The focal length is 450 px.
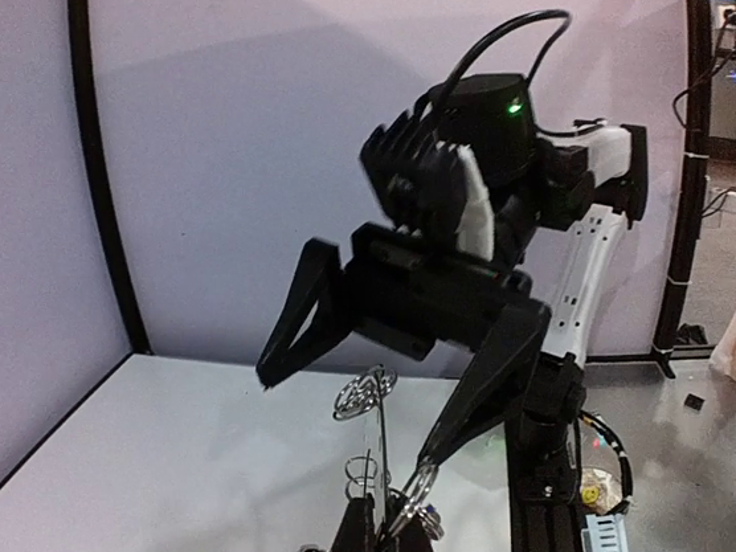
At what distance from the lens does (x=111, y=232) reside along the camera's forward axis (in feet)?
2.539

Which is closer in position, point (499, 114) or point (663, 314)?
point (499, 114)

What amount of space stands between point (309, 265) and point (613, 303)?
2.014 ft

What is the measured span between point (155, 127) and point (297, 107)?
263mm

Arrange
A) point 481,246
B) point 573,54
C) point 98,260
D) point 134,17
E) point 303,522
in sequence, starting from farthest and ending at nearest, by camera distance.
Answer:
point 98,260 → point 134,17 → point 573,54 → point 303,522 → point 481,246

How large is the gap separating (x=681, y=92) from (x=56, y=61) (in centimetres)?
100.1

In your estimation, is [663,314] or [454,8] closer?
[454,8]

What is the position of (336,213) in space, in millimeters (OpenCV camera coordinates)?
(-48, -96, 694)

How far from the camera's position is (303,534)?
0.451 metres

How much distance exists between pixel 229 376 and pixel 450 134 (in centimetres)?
63.4

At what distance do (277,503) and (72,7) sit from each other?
86.5 cm

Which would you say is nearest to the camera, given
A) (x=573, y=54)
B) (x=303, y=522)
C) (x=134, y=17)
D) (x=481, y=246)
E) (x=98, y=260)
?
(x=481, y=246)

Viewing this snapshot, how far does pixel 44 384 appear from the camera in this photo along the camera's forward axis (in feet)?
2.032

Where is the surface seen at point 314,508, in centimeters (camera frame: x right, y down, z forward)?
(-6.3, 27.4, 48.5)

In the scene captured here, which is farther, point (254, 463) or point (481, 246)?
point (254, 463)

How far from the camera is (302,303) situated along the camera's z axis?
0.226 meters

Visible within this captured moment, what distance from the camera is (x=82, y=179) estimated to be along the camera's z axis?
705 millimetres

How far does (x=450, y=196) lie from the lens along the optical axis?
7.12 inches

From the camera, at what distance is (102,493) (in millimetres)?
491

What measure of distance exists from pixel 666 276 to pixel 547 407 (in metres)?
0.364

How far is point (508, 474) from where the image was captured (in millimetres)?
509

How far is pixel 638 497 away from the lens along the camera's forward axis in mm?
434

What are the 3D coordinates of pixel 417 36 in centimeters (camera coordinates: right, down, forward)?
(6.9, -33.1, 56.7)
